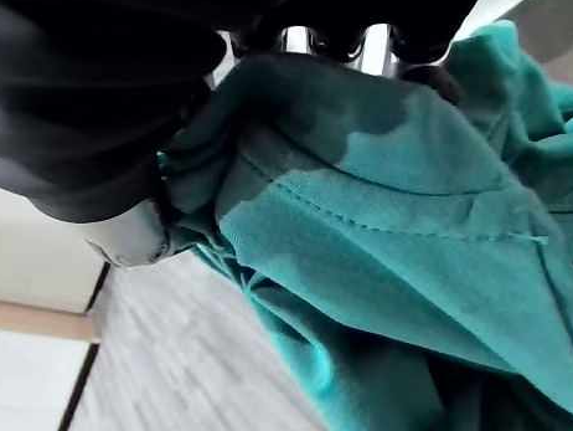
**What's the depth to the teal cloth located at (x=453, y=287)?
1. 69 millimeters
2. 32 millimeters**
1

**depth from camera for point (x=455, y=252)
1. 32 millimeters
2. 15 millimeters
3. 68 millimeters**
3

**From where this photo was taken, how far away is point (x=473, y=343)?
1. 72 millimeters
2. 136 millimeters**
1

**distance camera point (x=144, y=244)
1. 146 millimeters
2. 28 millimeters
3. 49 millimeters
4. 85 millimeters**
4

